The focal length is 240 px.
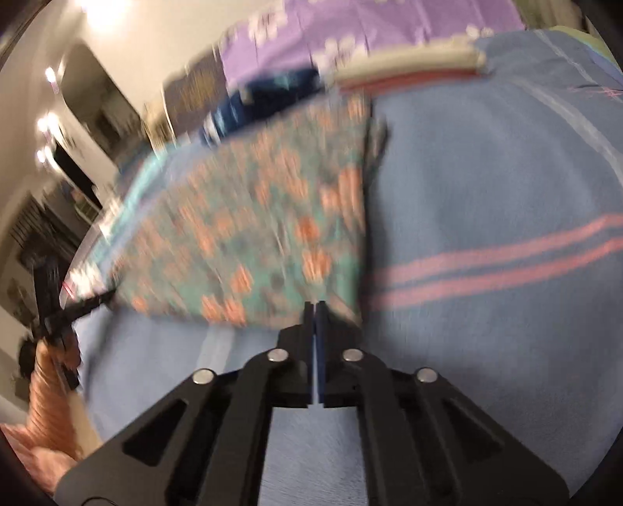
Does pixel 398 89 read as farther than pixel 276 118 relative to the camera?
No

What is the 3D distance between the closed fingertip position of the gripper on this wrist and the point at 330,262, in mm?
29

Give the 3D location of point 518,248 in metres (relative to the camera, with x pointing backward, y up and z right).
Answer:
(-0.085, -0.001, 0.101)

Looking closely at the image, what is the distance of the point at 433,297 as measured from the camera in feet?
0.329

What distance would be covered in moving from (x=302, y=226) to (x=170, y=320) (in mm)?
147

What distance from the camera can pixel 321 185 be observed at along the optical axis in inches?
7.04

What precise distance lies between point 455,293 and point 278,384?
8.5 cm

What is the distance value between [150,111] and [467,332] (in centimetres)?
183.8

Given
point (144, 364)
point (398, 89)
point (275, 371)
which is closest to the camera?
point (275, 371)

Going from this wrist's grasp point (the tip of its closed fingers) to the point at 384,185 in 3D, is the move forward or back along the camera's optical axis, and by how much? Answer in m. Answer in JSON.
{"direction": "forward", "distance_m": 0.029}

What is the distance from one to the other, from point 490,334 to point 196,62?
5.221ft

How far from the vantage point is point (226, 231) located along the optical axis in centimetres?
21.3

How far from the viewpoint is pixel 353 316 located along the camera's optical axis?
0.357 ft

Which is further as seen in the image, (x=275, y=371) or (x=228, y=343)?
(x=228, y=343)

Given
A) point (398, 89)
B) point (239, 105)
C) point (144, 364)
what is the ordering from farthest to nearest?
point (239, 105) → point (398, 89) → point (144, 364)

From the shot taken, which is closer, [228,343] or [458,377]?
[458,377]

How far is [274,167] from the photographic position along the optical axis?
245mm

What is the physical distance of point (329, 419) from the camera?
8.8cm

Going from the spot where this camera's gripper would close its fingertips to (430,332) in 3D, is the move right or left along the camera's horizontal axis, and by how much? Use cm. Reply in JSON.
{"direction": "right", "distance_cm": 5.1}

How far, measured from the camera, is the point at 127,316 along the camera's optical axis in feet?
0.761

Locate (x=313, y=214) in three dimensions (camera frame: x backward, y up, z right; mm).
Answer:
(-163, 22, 0)

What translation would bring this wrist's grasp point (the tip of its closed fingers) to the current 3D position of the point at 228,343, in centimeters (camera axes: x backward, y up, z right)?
(-0.9, -2.6, -5.5)

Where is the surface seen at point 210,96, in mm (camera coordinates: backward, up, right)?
(-1020, 811, -554)

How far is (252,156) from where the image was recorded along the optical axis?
30.3cm

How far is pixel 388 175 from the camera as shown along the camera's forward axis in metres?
0.162

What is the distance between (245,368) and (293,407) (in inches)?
0.82

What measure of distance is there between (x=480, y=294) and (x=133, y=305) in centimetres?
32.3
